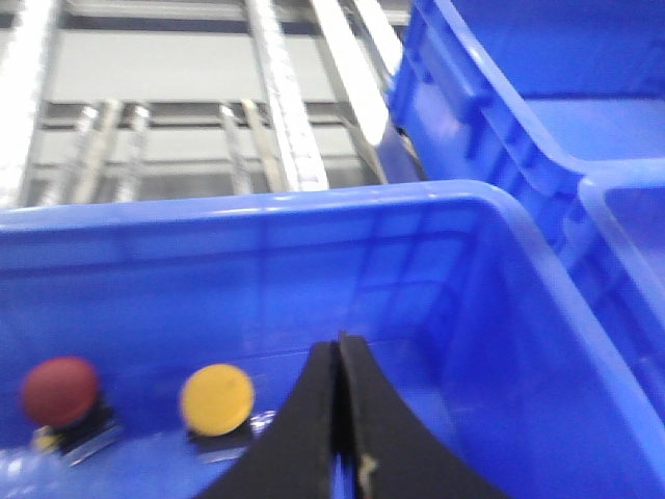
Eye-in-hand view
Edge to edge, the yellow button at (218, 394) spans four centimetres.
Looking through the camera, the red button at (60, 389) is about twenty-seven centimetres away.
